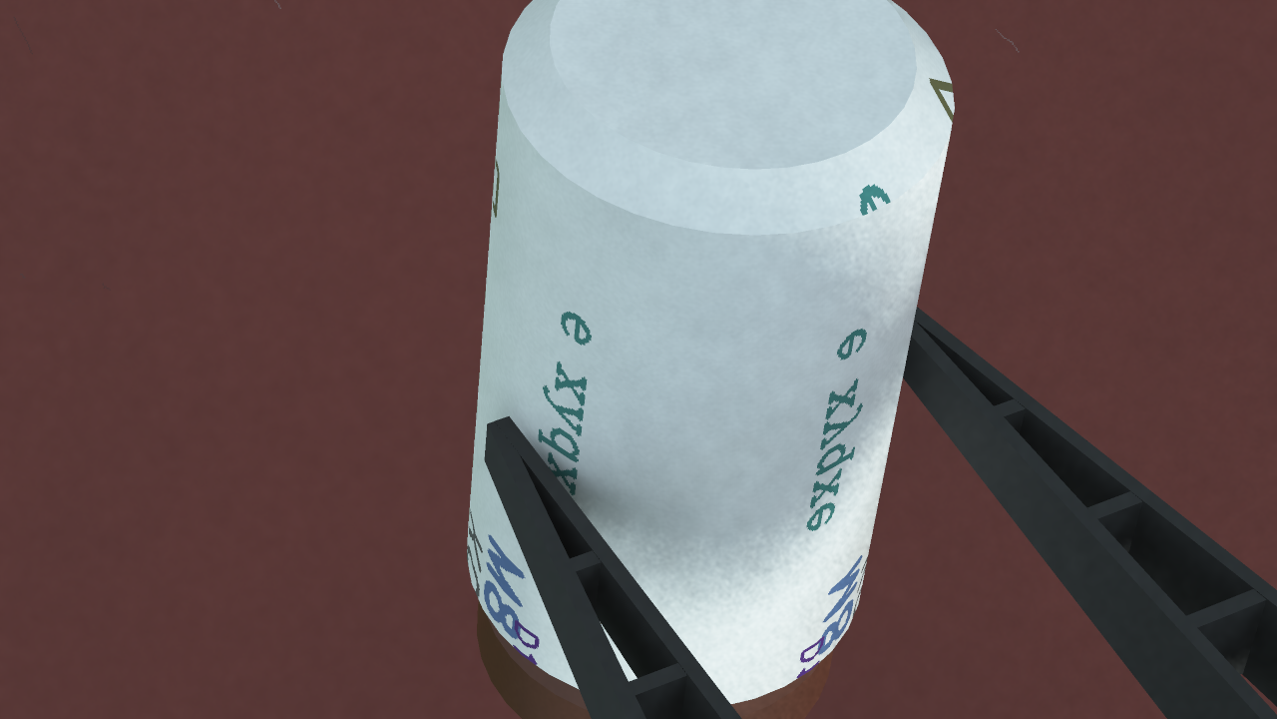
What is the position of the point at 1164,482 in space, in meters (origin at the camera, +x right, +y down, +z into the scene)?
(0.121, 0.028, 0.787)

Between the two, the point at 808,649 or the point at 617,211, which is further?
the point at 808,649

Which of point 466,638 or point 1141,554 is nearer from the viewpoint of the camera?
point 1141,554

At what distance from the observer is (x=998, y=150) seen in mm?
802

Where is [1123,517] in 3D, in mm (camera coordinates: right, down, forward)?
(68, 22, 481)

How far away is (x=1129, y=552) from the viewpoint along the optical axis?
0.488 m

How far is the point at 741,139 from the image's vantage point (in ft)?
1.461

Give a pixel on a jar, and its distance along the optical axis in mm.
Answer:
(704, 318), 452 mm

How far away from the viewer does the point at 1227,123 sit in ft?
2.634

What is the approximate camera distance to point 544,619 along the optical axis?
504 mm

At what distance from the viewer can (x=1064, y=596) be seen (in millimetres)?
782

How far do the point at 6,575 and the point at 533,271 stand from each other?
0.353 metres

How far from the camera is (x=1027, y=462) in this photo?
1.590 feet

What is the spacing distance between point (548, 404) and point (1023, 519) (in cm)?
7.1

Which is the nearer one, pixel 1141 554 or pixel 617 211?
pixel 617 211

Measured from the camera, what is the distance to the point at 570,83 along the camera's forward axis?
450 millimetres

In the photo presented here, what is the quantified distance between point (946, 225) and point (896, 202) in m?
0.352

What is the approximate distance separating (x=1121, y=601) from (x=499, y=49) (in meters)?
0.365
